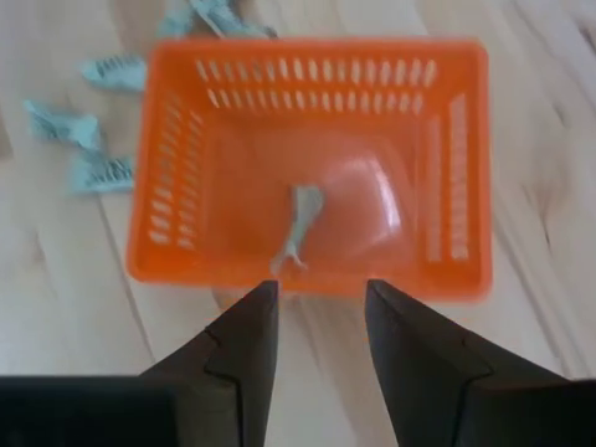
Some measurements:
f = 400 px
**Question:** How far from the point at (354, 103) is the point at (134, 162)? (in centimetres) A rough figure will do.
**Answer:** 13 cm

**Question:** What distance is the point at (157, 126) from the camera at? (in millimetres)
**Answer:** 188 mm

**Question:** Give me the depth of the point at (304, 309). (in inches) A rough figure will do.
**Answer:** 9 in

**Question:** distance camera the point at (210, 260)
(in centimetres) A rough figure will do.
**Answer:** 23 cm

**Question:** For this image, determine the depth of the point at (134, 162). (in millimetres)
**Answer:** 230 mm

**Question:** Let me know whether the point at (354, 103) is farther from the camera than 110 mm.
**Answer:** Yes

